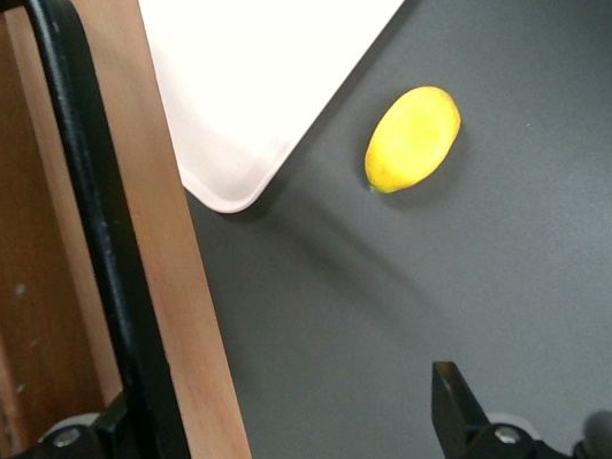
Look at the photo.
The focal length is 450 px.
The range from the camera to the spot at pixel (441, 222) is 0.35 metres.
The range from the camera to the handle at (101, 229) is 0.11 metres.
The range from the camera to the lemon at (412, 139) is 0.31 metres.
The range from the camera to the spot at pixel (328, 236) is 0.38 metres.
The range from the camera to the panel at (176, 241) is 0.19 metres.
